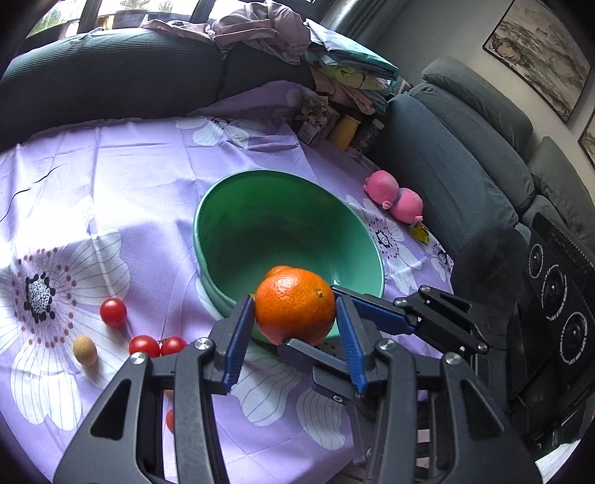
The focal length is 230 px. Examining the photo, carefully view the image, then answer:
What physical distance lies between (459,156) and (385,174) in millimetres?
367

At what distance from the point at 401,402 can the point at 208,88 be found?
0.62m

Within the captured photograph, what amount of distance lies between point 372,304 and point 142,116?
0.55m

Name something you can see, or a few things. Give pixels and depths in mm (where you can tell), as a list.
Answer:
- green bowl (208, 208): 211 mm
- yellow container (344, 130): 659 mm
- large orange (294, 302): 105 mm
- pink toy pig (394, 197): 541 mm
- tan round fruit (84, 350)

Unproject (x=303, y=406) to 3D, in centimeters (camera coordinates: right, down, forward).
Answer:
(0.4, 14.8, 16.9)

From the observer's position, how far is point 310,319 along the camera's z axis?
0.10 metres

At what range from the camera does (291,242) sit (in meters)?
0.31

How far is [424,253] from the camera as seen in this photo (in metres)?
0.55

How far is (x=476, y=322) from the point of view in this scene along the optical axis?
0.355 ft

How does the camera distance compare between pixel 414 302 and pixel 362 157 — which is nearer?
pixel 414 302

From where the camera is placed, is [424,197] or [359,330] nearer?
[359,330]

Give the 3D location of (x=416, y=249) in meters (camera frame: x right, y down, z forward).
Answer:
(0.309, 0.016, 0.541)

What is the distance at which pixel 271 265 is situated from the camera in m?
0.28

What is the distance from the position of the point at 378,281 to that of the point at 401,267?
0.23 metres

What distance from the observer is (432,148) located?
2.054 feet

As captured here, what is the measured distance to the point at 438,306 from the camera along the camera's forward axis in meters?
0.13

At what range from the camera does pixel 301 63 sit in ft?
1.68
